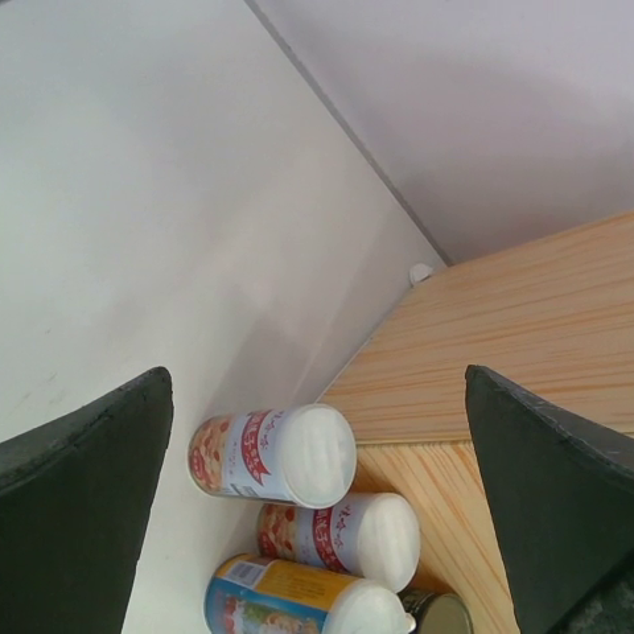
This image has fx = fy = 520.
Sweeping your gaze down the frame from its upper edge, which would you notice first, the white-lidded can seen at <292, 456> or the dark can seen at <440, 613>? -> the white-lidded can
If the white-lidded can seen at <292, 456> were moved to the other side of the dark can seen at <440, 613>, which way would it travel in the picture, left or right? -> right
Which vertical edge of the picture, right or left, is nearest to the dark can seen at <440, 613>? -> right
